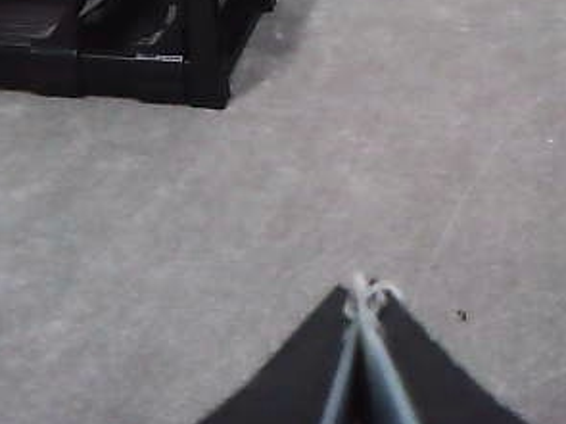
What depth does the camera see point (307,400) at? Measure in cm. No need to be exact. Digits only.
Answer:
9
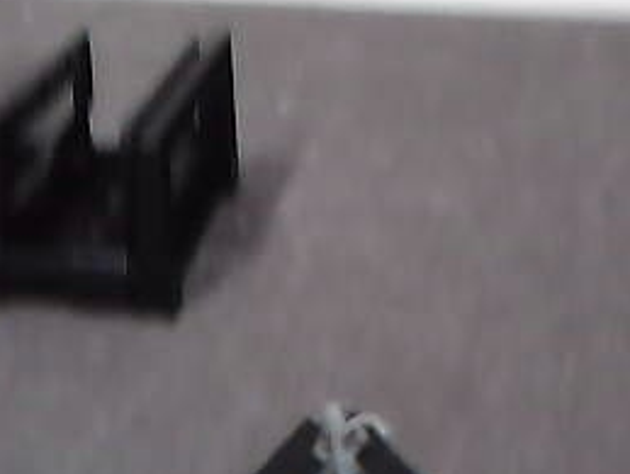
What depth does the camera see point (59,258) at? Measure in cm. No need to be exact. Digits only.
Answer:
43
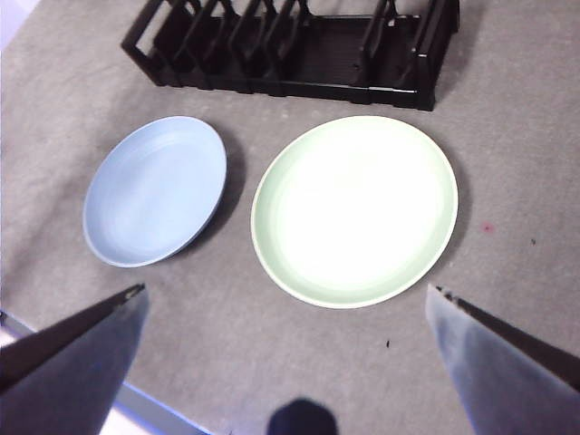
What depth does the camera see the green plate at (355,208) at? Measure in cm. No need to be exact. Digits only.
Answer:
41
